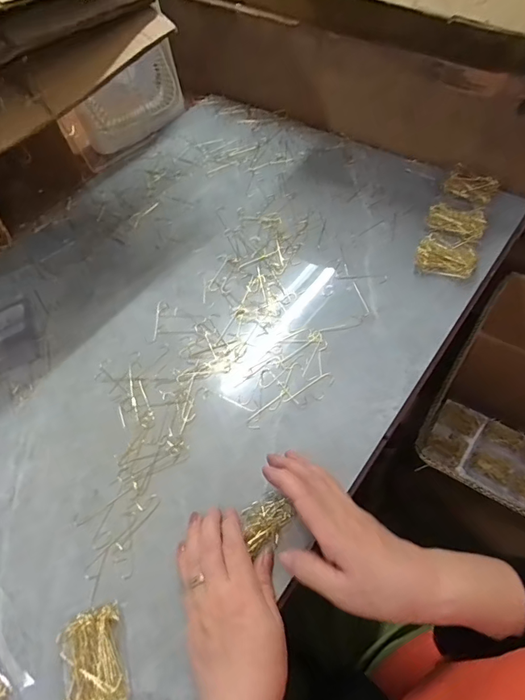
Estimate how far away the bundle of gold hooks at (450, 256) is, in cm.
52.8
